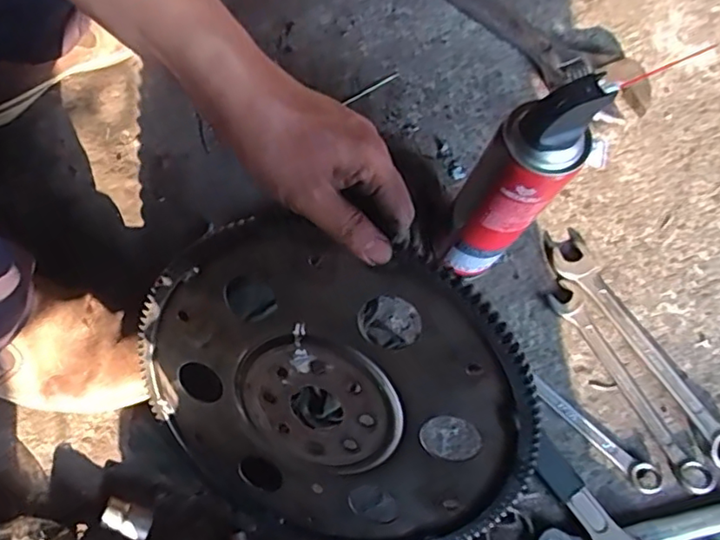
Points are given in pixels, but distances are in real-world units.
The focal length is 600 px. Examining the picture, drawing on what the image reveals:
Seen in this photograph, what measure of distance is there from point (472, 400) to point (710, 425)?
317mm

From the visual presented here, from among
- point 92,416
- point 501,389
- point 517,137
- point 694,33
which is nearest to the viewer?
point 501,389

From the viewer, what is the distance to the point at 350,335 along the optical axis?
40.4 centimetres

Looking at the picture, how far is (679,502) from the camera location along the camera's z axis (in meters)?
0.570

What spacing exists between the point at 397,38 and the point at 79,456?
57.7cm

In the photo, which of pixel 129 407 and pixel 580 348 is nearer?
pixel 129 407

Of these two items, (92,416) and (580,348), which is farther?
(580,348)

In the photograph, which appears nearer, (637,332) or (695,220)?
(637,332)

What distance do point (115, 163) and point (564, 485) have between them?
545mm

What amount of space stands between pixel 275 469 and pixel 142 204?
0.310m

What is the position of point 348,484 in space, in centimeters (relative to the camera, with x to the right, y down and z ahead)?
(-1.0, 17.1, 46.1)

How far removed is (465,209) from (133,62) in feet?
1.343

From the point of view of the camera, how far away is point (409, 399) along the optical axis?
415 millimetres

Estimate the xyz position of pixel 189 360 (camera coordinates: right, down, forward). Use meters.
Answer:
(-0.136, 0.072, 0.453)

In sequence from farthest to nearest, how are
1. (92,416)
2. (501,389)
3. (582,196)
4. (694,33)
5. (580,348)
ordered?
(694,33) > (582,196) > (580,348) > (92,416) > (501,389)

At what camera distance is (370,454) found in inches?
17.42

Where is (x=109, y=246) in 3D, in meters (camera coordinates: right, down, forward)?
(-0.258, -0.024, 0.584)

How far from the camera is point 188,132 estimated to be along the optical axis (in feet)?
2.125

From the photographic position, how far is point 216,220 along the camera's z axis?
2.024 ft

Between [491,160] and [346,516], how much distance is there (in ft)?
1.000

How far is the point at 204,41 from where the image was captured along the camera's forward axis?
306mm

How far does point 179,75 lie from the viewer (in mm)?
321

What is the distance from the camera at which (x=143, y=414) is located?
1.663 ft
